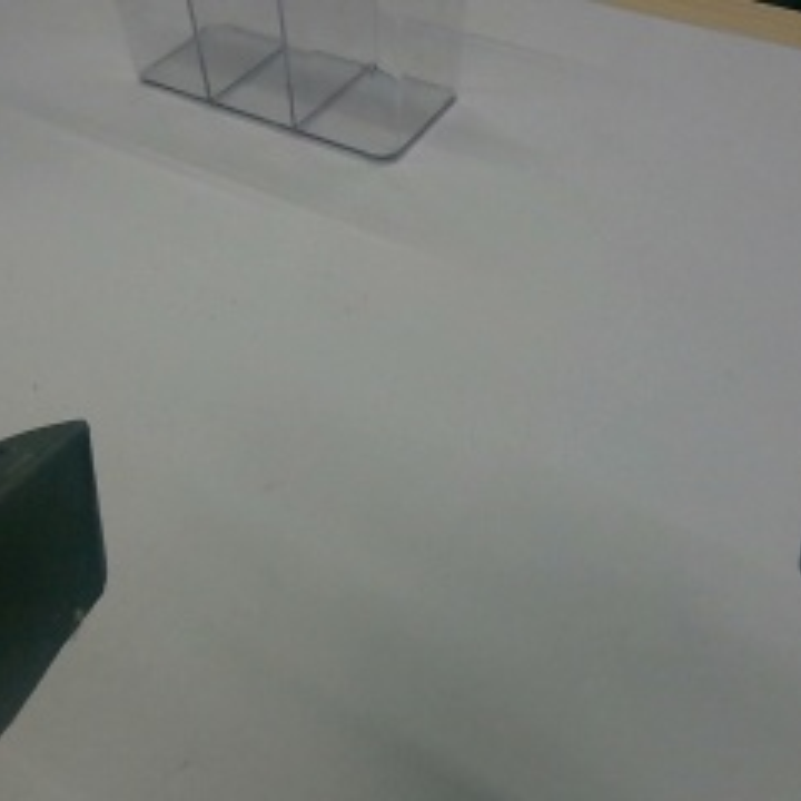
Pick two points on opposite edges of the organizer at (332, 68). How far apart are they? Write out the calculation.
Real span ≈ 12.9 cm
Opposite edges: (145, 80), (455, 80)
Apparent span = 455 - 145 = 310 px
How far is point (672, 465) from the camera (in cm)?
18.7
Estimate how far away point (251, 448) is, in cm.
19.0
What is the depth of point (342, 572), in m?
0.168
